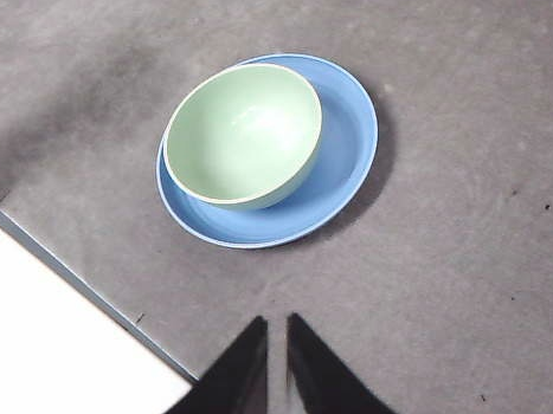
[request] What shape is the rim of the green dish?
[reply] Its rim is round, looking slightly oval from this angle.
[request] is pixel 269,17 more distant from the lens than pixel 233,259
Return a boolean.
[reply] true
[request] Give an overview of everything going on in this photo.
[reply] A pale green bowl sits tilted on a blue plate, which rests on a speckled grey surface. The surface's edge cuts across the lower left, with a bright white area beyond it. The dark tips of a gripper poke in at the bottom.
[request] How far is the bowl at pixel 243,135 from me, looking through this camera?
[reply] 49.1 centimeters
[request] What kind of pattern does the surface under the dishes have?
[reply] Mottled grey with dark specks
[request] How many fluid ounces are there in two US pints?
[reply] Two US pints contain 32 US fluid ounces.
